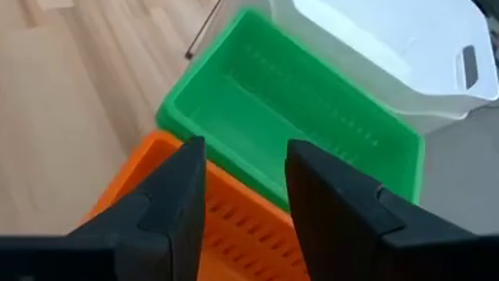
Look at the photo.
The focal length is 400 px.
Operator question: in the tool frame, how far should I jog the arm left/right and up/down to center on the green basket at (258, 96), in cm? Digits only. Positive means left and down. (-2.3, +6.0)
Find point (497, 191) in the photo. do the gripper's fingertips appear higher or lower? higher
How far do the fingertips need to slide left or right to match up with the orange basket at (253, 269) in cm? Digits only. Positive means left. -1.2
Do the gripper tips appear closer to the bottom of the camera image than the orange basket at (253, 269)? no
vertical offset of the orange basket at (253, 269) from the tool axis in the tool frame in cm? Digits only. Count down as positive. +11.9
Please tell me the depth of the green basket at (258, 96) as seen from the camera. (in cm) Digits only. 30.1
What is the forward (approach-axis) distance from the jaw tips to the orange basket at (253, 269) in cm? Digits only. 7.6
